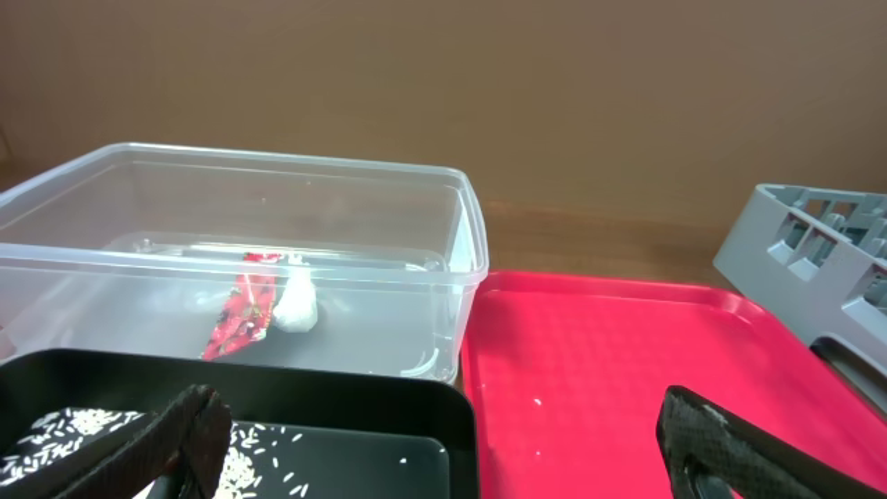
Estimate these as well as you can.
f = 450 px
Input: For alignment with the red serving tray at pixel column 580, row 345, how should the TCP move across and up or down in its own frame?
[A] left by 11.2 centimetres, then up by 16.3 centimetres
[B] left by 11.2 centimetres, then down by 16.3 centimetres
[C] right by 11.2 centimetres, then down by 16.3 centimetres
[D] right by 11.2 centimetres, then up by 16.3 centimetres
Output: C
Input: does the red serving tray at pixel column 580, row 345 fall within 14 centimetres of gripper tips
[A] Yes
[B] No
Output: B
